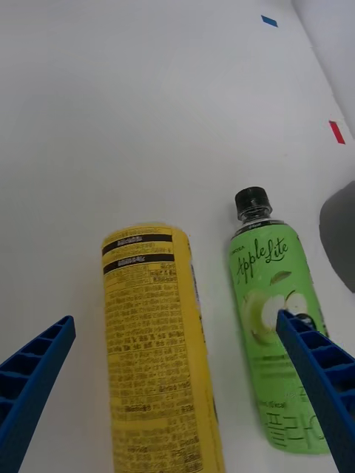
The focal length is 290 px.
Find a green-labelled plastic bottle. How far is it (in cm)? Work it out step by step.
Position in the image: (276, 295)
Opposite edges: (255, 187), (309, 454)
Size in the image = √((309 − 255)² + (454 − 187)²) = 272 px
Physical size ≈ 20.2 cm
Distance from the camera = focal length × physical size / size in the image = 290 × 20.2 / 272 = 21.5 cm
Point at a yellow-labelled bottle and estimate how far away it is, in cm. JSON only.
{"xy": [151, 332], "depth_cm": 16.2}
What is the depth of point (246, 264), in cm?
23.5
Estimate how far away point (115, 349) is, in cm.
16.8
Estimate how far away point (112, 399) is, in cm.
16.5
